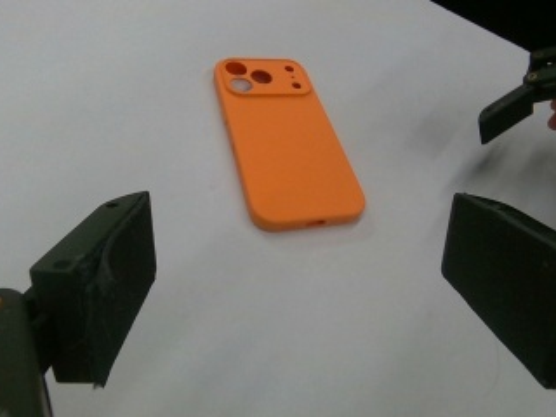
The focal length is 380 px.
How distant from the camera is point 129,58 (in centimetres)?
28.7

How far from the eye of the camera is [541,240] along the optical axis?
7.6 cm

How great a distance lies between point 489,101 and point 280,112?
0.21 meters

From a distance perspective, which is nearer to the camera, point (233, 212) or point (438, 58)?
point (233, 212)

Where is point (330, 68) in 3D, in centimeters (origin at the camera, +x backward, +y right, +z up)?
(-33.5, 4.6, 12.3)

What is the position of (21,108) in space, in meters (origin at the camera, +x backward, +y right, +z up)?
(-0.236, -0.167, 0.065)

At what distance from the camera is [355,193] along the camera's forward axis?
24.2 cm

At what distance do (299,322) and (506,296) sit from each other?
0.13 meters

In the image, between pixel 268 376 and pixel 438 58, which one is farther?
pixel 438 58

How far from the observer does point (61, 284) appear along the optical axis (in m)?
0.06

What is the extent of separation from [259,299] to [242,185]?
0.07 meters

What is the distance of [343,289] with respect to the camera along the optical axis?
21.5 cm

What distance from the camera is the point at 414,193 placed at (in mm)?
269

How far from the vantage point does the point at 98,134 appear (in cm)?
23.8

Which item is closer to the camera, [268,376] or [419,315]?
[268,376]

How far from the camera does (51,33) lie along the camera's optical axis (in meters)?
0.28

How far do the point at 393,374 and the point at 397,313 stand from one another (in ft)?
0.11

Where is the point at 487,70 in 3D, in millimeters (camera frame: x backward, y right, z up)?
(-389, 212, 140)

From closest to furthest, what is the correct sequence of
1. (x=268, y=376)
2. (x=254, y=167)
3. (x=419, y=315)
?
(x=268, y=376) < (x=419, y=315) < (x=254, y=167)

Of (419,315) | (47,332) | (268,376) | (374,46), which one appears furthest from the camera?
(374,46)

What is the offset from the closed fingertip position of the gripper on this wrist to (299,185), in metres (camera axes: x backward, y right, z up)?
(-0.124, 0.009, 0.017)

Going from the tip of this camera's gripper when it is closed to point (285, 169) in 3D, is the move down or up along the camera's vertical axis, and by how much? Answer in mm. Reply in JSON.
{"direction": "up", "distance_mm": 27}

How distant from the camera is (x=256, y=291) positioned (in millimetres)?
202

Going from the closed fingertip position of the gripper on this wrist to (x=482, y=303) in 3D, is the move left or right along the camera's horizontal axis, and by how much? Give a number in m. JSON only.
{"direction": "right", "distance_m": 0.044}

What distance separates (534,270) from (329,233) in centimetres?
15.8

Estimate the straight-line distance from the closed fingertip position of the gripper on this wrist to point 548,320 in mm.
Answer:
63

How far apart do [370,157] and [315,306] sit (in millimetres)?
128
